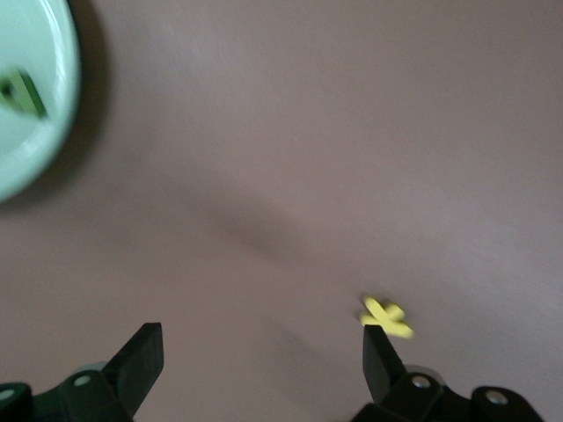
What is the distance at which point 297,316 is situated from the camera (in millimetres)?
248

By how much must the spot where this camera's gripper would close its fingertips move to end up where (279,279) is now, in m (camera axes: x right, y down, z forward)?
(0.007, -0.016, 0.080)

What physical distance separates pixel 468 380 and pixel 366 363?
0.156m

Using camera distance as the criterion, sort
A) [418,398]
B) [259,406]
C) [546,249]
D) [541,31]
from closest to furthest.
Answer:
[418,398], [541,31], [546,249], [259,406]

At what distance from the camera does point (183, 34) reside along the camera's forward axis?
22.2cm

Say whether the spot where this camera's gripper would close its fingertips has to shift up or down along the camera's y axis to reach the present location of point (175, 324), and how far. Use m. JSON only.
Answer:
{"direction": "down", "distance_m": 0.020}

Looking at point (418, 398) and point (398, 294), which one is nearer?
point (418, 398)

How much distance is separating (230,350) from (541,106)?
26.9 centimetres

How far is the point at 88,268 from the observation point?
251mm

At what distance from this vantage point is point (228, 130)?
0.230 m

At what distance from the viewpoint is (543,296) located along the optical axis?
235mm

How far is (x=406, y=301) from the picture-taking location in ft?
0.791

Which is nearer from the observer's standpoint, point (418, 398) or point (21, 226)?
point (418, 398)

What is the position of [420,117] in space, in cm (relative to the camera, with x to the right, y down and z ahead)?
(8.9, -6.4, 22.2)

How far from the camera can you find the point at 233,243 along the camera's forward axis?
9.53 inches

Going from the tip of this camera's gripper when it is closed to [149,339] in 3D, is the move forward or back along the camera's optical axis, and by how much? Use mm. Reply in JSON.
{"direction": "back", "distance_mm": 28}

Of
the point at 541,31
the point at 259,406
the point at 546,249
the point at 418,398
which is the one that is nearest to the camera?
the point at 418,398

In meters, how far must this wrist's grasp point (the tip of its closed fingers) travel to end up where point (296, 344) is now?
0.095

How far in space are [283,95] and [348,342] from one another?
180 millimetres

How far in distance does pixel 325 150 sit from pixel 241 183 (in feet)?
0.200

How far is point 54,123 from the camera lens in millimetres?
210

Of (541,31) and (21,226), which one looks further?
(21,226)

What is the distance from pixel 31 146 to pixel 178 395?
0.689 feet

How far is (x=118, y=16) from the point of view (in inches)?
8.76

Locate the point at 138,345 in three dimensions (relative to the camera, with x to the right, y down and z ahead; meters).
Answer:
(-0.055, 0.049, 0.127)

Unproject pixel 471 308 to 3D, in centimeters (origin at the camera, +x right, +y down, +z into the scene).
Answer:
(13.3, 6.6, 23.9)

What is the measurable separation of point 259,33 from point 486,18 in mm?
142
